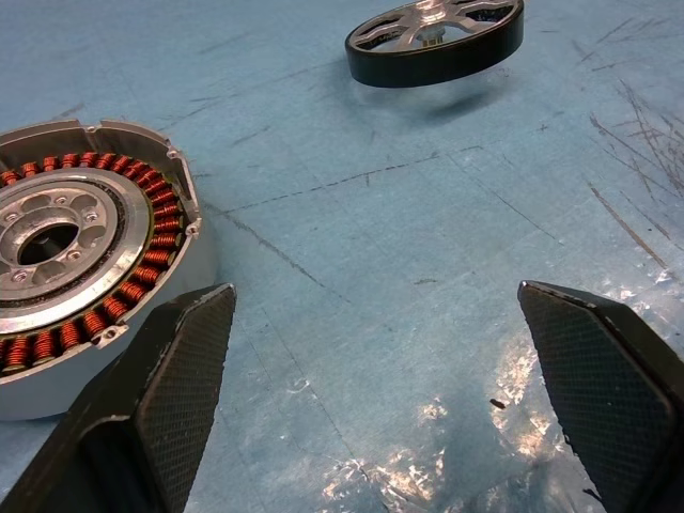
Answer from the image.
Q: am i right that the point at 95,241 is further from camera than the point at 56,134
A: No
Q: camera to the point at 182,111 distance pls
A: Approx. 21.7 centimeters
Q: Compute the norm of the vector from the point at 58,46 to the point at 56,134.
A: Approx. 15.5 centimeters
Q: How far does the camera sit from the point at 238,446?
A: Approx. 11.9 centimeters
